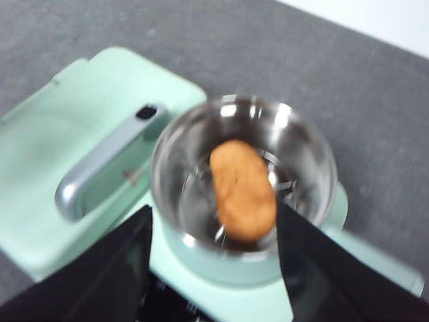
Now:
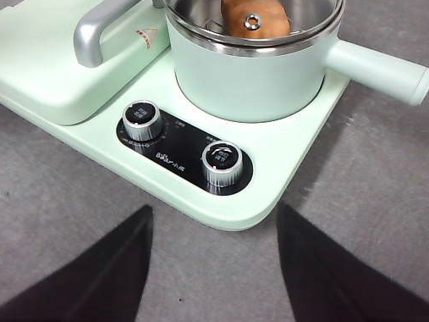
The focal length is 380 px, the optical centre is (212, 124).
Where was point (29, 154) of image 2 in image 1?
[9, 283]
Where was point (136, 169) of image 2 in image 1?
out of view
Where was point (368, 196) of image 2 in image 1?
out of view
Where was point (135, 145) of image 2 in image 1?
hidden
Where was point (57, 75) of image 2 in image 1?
[37, 230]
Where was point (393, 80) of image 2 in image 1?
hidden
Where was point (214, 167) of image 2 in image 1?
out of view
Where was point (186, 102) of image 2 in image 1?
[170, 255]
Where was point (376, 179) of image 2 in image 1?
out of view
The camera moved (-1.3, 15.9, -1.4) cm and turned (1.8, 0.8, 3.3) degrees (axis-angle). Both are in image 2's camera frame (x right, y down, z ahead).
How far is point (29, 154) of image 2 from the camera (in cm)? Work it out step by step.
Same point in image 1: (9, 283)
Lens distortion: small
With the camera's turn undone = (9, 283) rotated by (-1.8, -0.8, -3.3) degrees = (9, 310)
Disparity in y = 310 − 154 = 156 px
Pixels from centre = 310 − 124 = 186 px
Depth = (focal length × move down − pixels from centre × move ahead) ÷ disparity = (380 × 15.9 − 186 × (-1.4)) ÷ 156 = (6042 − (-260.4)) ÷ 156 = 6302.4 ÷ 156 = 40.4 cm
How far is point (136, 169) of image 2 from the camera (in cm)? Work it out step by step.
Same point in image 1: out of view, so can't triangulate
Depth ≈ 32.6 cm
